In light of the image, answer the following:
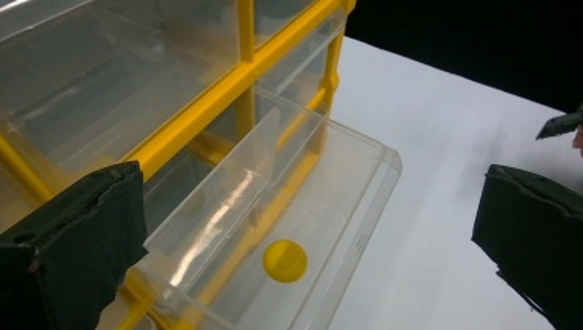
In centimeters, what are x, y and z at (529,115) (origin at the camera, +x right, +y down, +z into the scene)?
(35.5, -7.4, 50.8)

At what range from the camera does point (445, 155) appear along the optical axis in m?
0.449

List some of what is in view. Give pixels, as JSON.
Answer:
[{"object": "drawer", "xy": [276, 232]}]

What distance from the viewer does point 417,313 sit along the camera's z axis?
1.047 ft

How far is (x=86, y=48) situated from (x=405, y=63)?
0.556 metres

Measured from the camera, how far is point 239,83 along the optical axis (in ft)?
0.604

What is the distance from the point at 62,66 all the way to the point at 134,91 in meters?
0.030

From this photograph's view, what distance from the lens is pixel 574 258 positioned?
0.218 ft

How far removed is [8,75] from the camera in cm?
8.8

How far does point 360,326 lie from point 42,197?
0.283 meters

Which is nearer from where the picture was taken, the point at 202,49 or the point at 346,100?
the point at 202,49

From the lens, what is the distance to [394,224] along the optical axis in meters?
0.378

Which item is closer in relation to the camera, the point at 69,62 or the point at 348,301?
the point at 69,62

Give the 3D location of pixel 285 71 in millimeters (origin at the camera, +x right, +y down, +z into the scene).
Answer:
(-4, -62, 220)

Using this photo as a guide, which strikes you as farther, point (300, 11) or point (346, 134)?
point (300, 11)

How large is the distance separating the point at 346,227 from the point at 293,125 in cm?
8.1

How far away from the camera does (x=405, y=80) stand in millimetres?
546

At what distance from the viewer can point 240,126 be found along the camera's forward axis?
0.230 meters
